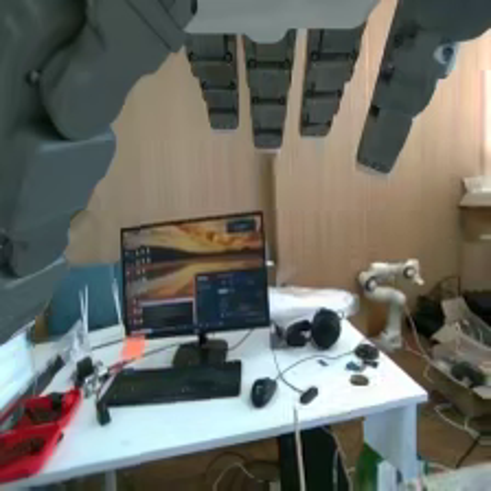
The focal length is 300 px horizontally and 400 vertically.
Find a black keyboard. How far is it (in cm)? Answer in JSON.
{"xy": [176, 382], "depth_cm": 96.0}
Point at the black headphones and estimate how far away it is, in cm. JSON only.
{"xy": [325, 327], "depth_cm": 108.3}
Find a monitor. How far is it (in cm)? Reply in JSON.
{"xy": [196, 257], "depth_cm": 110.3}
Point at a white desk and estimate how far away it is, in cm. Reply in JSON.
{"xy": [209, 419], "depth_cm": 81.4}
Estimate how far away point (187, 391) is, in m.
0.915
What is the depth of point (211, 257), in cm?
110.2
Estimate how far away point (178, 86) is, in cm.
257.9
